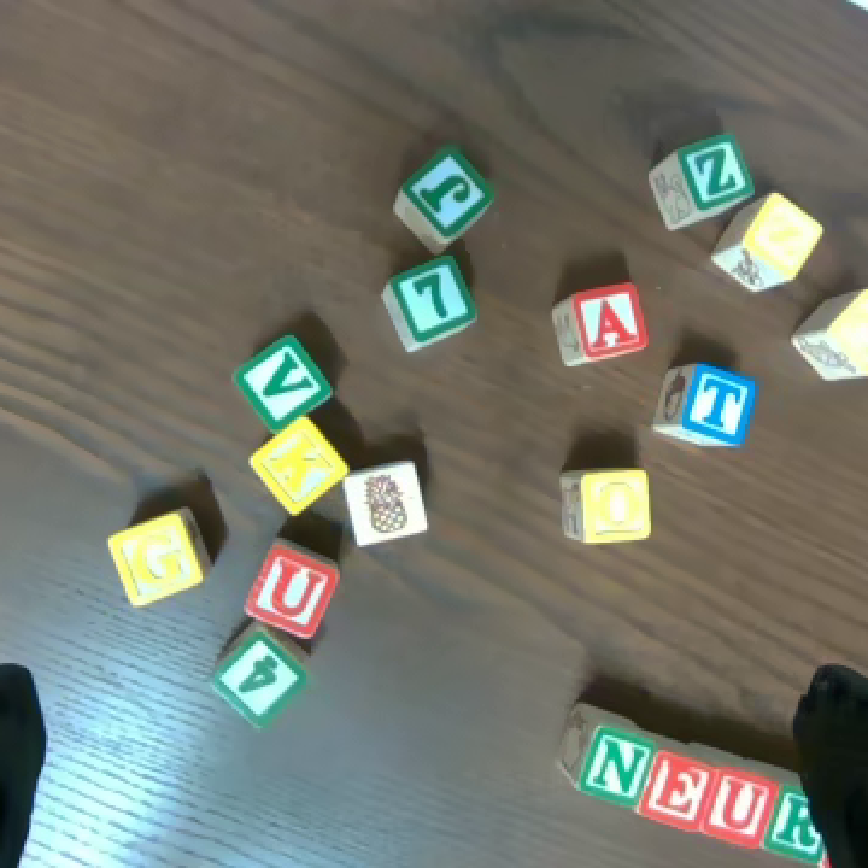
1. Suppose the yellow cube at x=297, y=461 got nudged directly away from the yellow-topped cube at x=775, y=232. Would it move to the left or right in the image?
Left.
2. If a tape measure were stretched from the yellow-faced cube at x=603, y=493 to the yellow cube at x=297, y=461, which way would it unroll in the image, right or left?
Left.
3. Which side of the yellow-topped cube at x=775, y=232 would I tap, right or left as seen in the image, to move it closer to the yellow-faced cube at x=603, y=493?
Right.
